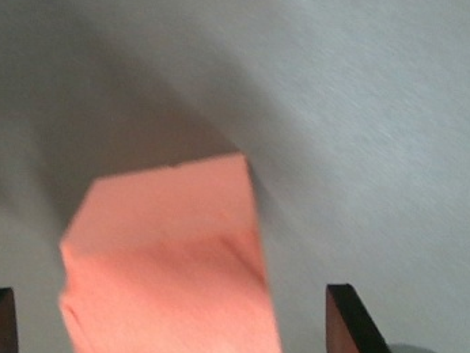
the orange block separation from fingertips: 0.018 metres.
